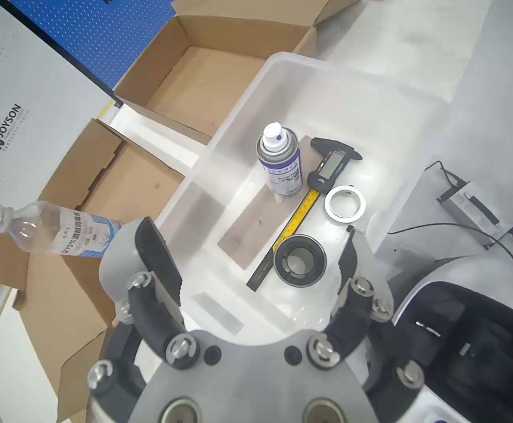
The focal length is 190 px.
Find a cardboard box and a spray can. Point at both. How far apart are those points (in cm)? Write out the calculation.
Cardboard box: at (202, 61), depth ~ 39.8 cm
Spray can: at (277, 146), depth ~ 17.9 cm
Offset across the image ~ 30.4 cm
Depth offset = 39.8 - 17.9 = 21.9 cm
Distance = sqrt(offset across the image**2 + depth offset**2) = sqrt(30.4**2 + 21.9**2) = 37.5 cm
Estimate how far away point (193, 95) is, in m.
0.380
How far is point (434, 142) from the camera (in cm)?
15.9
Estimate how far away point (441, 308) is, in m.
0.539
